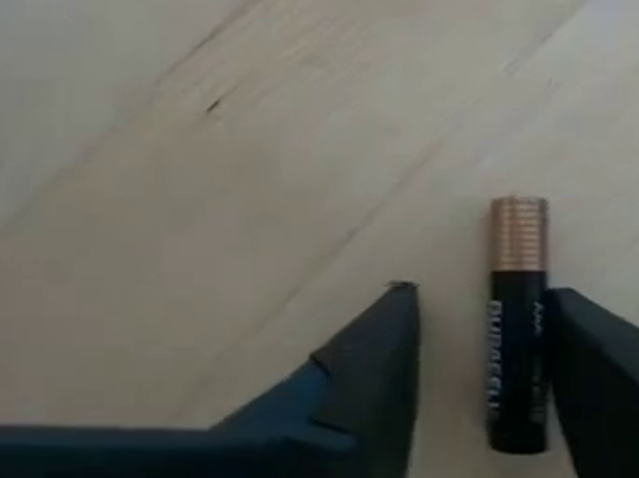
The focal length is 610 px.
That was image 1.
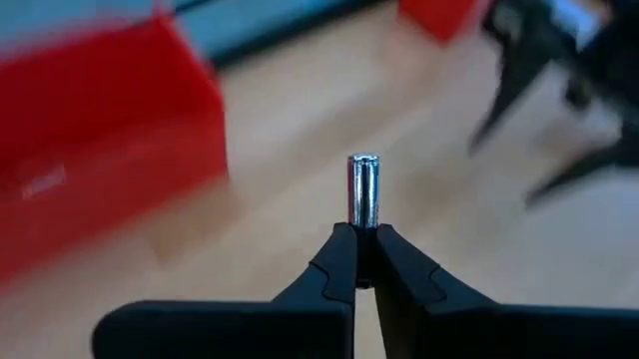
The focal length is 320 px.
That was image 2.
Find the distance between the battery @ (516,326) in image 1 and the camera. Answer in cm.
Approximately 9.4 cm.
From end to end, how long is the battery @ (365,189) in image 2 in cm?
I'd guess 2.2 cm.
